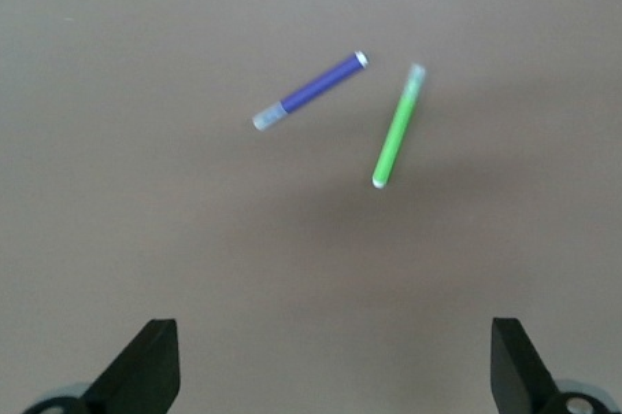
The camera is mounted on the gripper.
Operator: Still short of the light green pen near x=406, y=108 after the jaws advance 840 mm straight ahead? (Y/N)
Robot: N
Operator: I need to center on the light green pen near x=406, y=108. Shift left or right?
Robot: right
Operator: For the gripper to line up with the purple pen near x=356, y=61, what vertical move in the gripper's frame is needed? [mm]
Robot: up by 98 mm
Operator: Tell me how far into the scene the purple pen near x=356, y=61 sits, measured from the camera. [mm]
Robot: 529 mm
